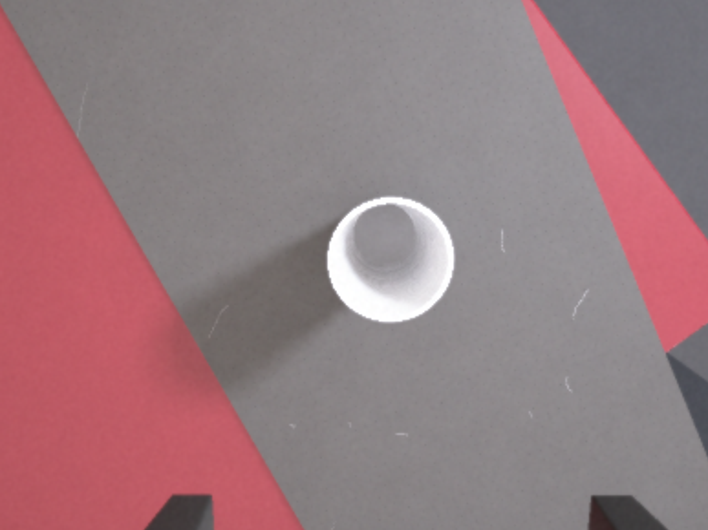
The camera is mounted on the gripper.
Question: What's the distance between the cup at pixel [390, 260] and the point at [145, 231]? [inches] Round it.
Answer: About 7 in.

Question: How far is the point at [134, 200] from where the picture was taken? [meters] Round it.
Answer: About 0.52 m.

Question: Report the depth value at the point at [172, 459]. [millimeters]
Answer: About 559 mm.

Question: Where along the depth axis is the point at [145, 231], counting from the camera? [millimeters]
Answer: About 524 mm.

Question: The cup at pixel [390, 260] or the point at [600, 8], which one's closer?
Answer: The cup at pixel [390, 260].

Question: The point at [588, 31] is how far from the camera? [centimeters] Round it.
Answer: About 111 cm.

